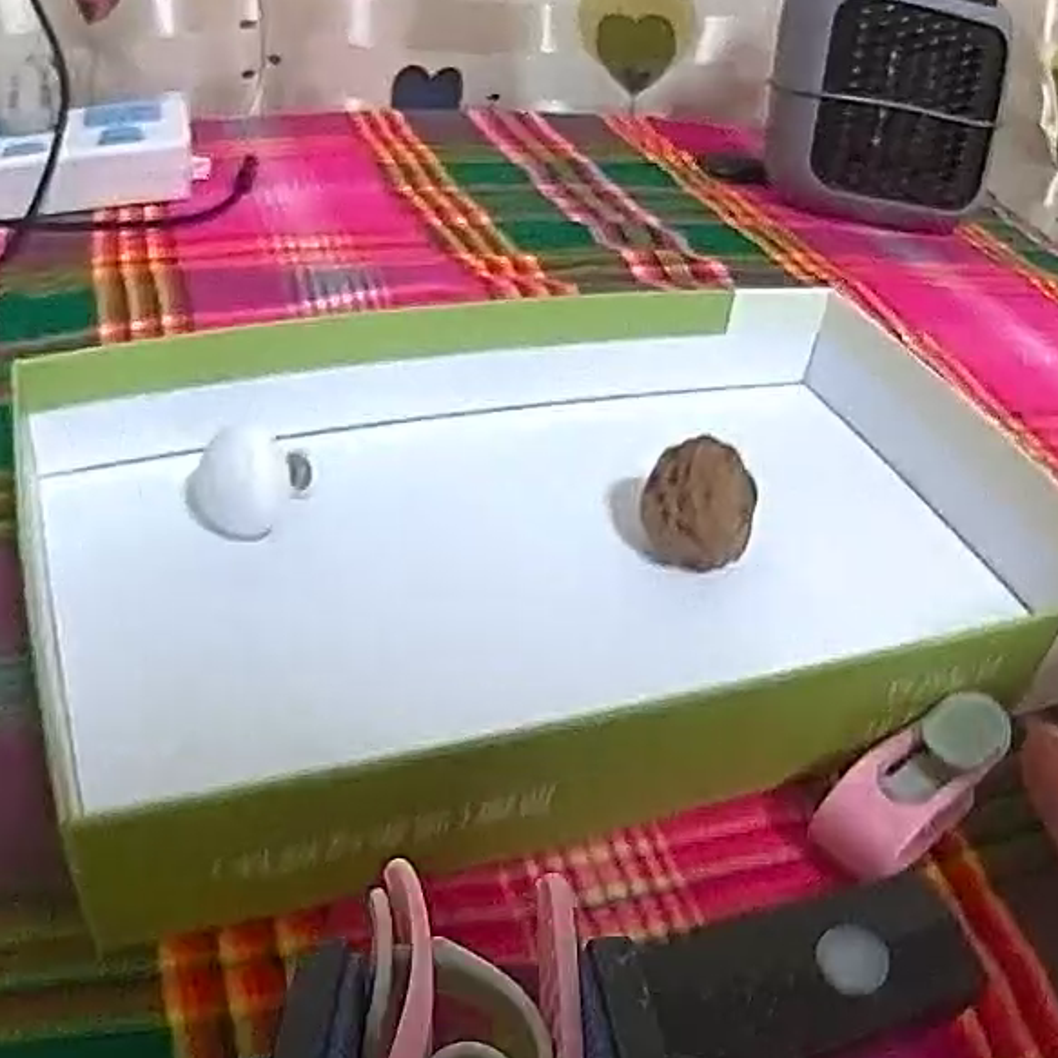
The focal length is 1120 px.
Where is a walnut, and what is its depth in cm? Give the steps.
Position in the image: (701, 499)
Edge pixels: (686, 566), (709, 436)
Span in pixels = √((709 - 686)² + (566 - 436)²) = 132 px
Actual span ≈ 3.2 cm
Distance = focal length × actual span / span in pixels = 1120 × 3.2 / 132 = 27.2 cm
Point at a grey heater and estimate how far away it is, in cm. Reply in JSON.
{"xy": [893, 49], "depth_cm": 41.7}
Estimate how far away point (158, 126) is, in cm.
42.1
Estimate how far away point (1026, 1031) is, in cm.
18.4
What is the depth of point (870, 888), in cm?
18.1
